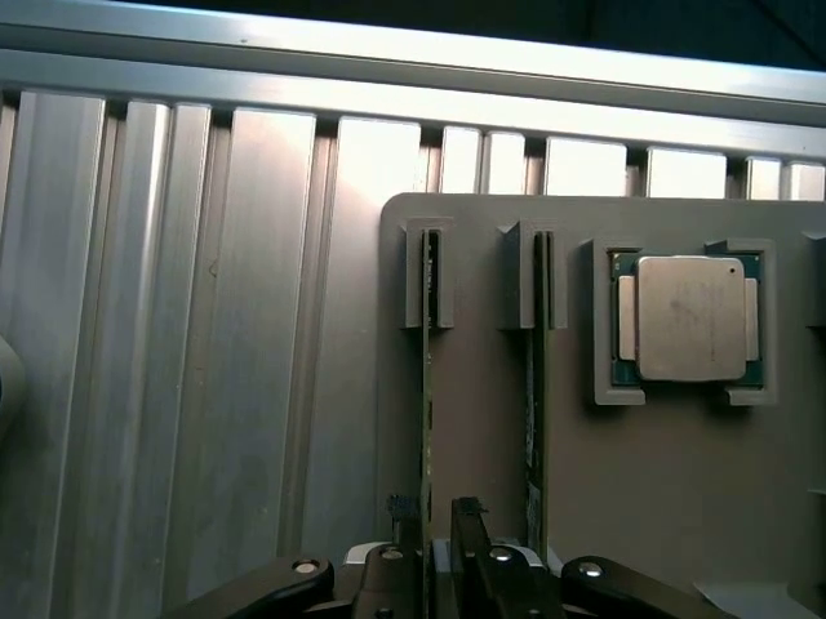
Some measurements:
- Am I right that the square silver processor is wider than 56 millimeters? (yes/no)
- No.
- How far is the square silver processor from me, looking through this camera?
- 171 millimeters.
